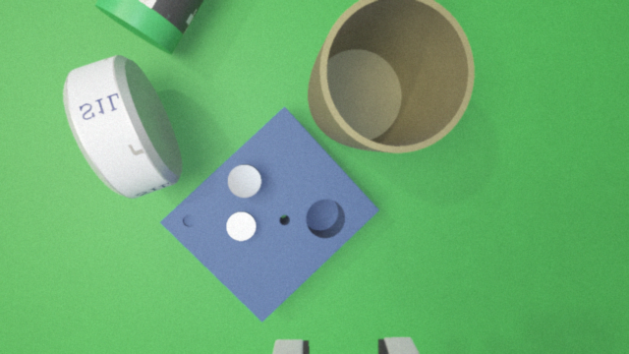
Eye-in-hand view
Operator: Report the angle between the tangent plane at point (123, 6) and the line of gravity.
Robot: 84°
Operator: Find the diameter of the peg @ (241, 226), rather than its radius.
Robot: 1.9 cm
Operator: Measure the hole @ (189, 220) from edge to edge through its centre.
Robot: 0.8 cm
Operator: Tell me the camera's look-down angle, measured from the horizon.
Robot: 82°
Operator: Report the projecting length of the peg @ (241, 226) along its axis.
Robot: 0.6 cm
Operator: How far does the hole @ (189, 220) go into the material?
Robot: 0.3 cm
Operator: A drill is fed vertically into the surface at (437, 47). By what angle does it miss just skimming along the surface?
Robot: 1°
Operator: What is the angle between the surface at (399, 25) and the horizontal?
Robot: 89°
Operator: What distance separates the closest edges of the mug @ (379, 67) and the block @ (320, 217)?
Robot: 0.9 cm
